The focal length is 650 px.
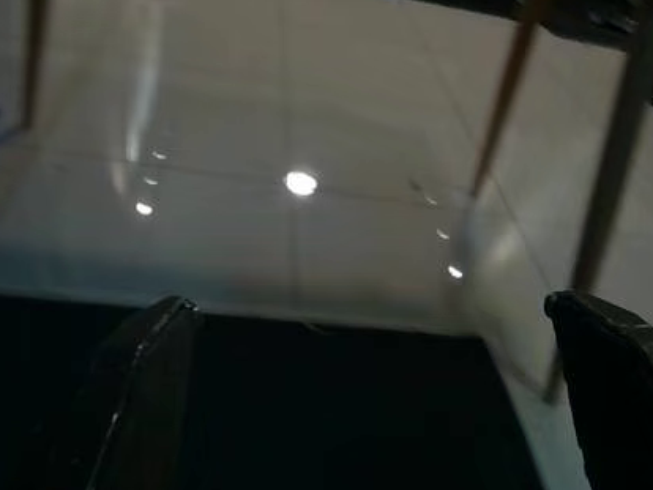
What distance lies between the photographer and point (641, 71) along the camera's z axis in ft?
2.81

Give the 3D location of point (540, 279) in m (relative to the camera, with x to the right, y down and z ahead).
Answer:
(0.455, 0.073, 1.369)

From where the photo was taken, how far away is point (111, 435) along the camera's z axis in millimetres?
73

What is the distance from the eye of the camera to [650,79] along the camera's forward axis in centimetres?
85.9

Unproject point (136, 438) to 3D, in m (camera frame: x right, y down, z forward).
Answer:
(-0.023, 0.023, 0.079)

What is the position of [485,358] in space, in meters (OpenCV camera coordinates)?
(0.282, 0.201, 1.148)

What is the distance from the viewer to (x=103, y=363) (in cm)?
13.7

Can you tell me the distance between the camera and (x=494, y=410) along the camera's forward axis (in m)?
1.06

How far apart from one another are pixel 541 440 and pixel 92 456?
1.07 m

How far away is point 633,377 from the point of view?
0.08m

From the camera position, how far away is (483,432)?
101.6 cm

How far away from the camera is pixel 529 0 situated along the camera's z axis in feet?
3.98

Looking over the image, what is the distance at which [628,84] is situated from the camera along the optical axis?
0.88 meters
